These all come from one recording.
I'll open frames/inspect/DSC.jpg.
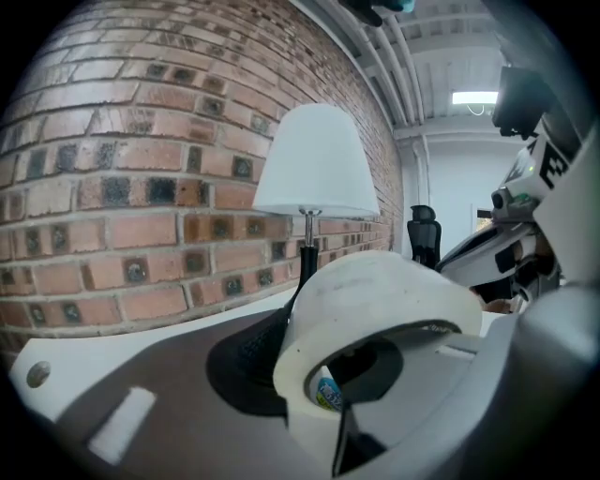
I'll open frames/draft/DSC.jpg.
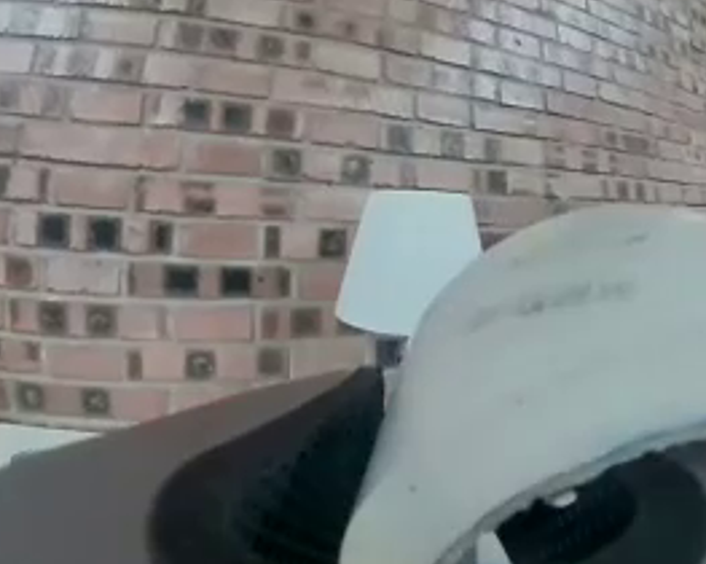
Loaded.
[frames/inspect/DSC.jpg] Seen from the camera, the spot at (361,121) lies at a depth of 685 mm.
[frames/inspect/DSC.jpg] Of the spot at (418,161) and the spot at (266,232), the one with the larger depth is the spot at (418,161).
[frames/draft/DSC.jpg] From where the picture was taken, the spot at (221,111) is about 552 mm away.
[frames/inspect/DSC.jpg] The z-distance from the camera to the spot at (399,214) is 1859 mm.
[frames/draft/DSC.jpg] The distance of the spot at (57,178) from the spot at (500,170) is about 718 mm.
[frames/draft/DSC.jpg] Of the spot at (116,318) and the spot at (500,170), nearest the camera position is the spot at (116,318).
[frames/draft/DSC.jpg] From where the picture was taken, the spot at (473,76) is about 657 mm away.
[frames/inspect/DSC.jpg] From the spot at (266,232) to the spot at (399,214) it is 2236 mm.
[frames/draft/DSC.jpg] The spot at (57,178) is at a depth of 506 mm.
